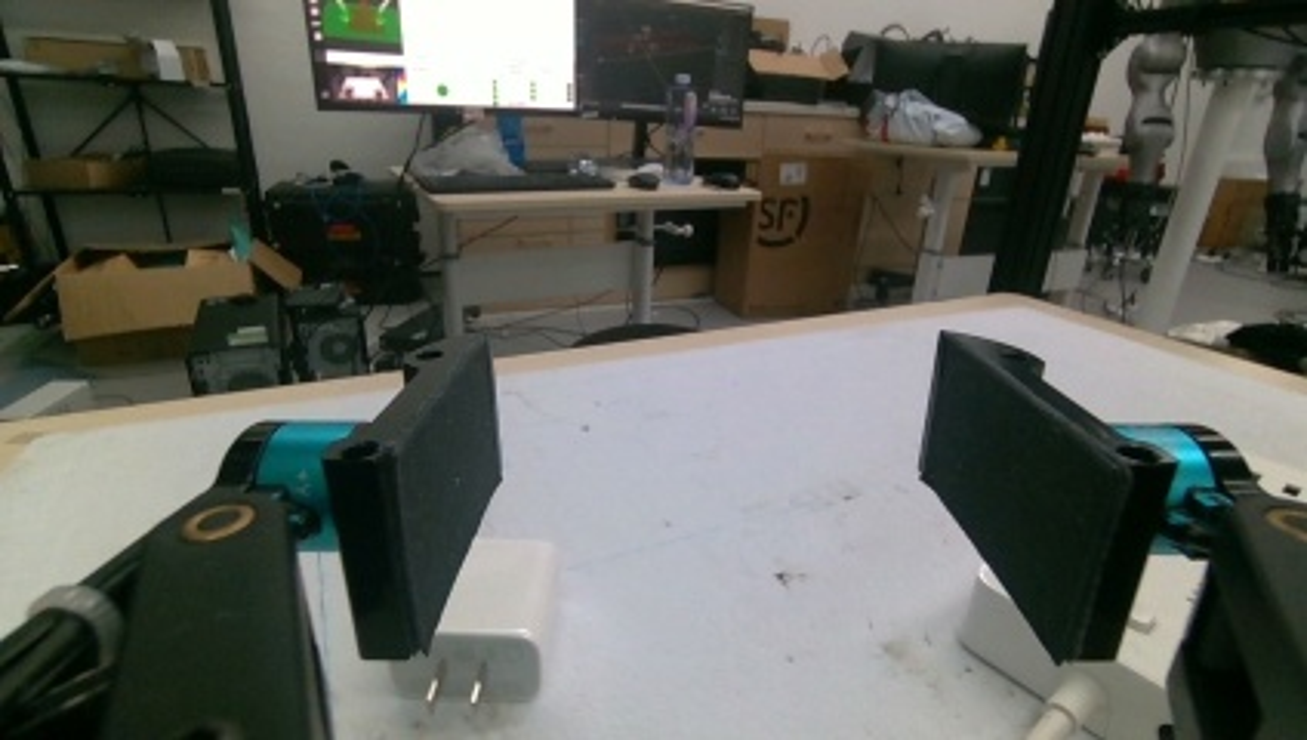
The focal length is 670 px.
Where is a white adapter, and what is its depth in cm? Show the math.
Position in the image: (482, 661)
Edges: (463, 694), (488, 542)
Size in pixels = √((488 - 463)² + (694 - 542)²) = 154 px
Real size ≈ 5.0 cm
Distance = focal length × real size / size in pixels = 670 × 5.0 / 154 = 21.8 cm
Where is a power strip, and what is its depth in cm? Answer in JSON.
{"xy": [997, 633], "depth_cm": 23.2}
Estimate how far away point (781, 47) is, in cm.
331.4
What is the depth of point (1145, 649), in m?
0.207
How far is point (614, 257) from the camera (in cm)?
208.3
